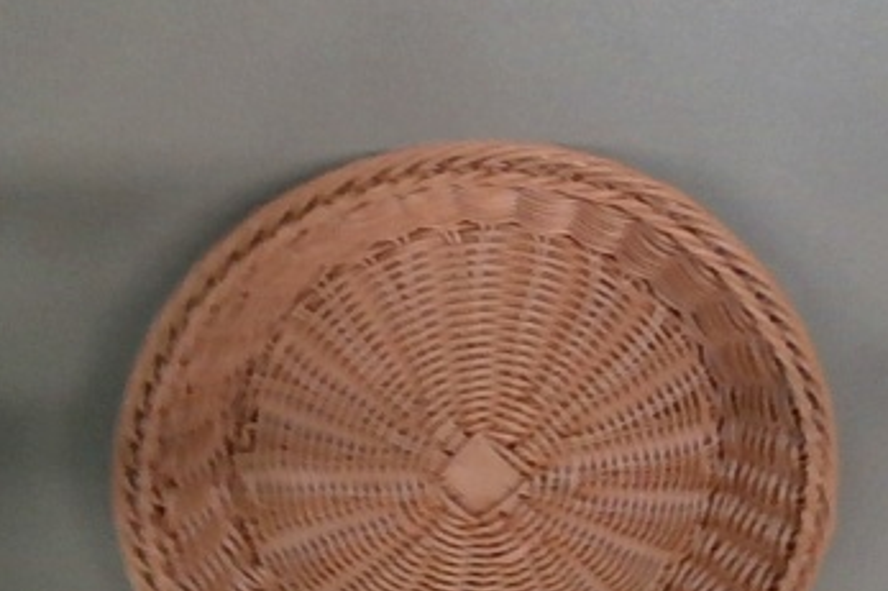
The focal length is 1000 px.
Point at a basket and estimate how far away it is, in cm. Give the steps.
Pixel: (474, 456)
Edges: (116, 472), (832, 472)
Span in the image = 832 - 116 = 716 px
Real span ≈ 28.9 cm
Depth = focal length · real span / span in the image = 1000 · 28.9 / 716 = 40.4 cm
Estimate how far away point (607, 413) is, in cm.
43.8
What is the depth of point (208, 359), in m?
0.39
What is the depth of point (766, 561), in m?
0.43
